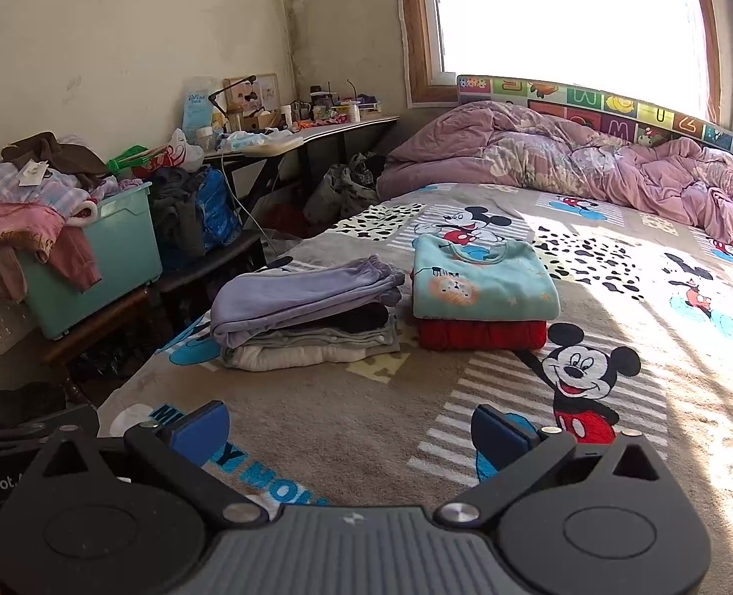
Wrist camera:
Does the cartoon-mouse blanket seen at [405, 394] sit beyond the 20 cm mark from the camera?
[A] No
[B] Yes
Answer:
B
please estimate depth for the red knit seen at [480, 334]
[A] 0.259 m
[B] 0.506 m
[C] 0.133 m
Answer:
B
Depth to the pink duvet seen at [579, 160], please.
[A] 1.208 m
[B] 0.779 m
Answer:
A
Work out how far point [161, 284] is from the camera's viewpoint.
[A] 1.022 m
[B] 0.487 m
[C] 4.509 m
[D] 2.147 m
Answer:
A
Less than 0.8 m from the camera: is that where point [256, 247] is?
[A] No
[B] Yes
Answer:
A
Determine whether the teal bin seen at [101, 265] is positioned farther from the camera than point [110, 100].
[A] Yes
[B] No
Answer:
B
